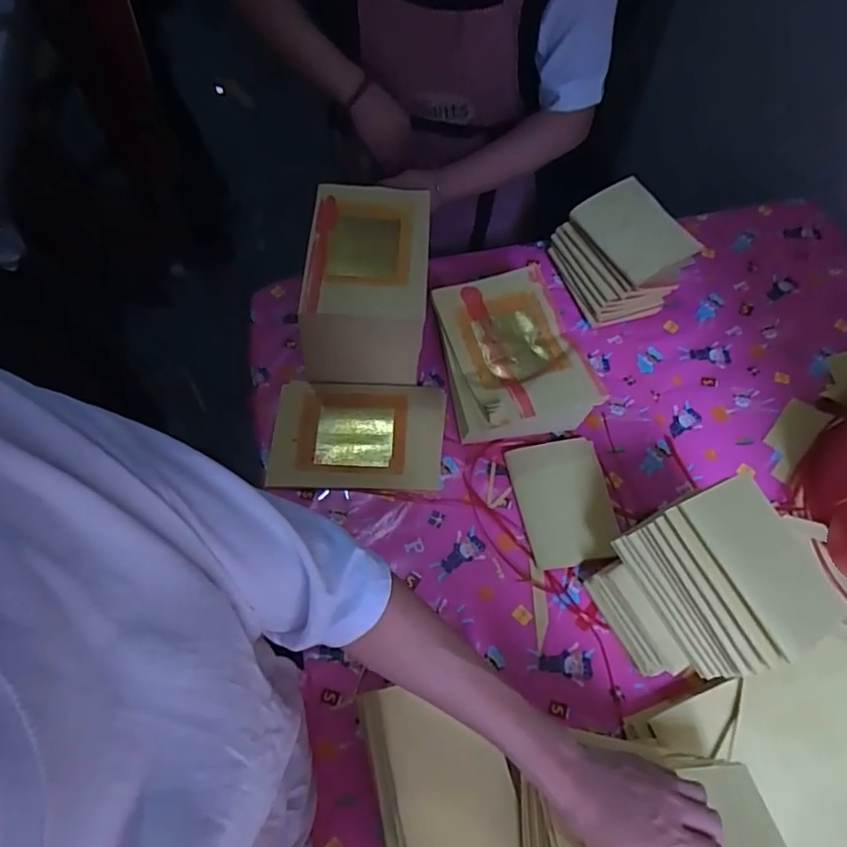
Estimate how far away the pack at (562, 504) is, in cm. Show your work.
Edge pixels: (544, 443), (580, 564)
Physical size ~ 16.5 cm
Size in the image = sqrt((580 - 544)**2 + (564 - 443)**2) = 126 px
Focal length ~ 580 px
Distance from the camera = focal length * physical size / size in the image = 580 * 16.5 / 126 = 76.0 cm
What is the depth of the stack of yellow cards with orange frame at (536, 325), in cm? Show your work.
Edge pixels: (502, 272), (539, 435)
Physical size ~ 23.3 cm
Size in the image = sqrt((539 - 502)**2 + (435 - 272)**2) = 167 px
Distance from the camera = focal length * physical size / size in the image = 580 * 23.3 / 167 = 80.9 cm
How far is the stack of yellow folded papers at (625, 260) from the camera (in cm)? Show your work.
Edge pixels: (583, 316), (678, 222)
Physical size ~ 20.2 cm
Size in the image = sqrt((678 - 583)**2 + (316 - 222)**2) = 134 px
Distance from the camera = focal length * physical size / size in the image = 580 * 20.2 / 134 = 87.4 cm
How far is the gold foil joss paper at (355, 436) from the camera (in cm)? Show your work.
Edge pixels: (272, 436), (443, 443)
Physical size ~ 24.2 cm
Size in the image = sqrt((443 - 272)**2 + (443 - 436)**2) = 171 px
Distance from the camera = focal length * physical size / size in the image = 580 * 24.2 / 171 = 82.1 cm
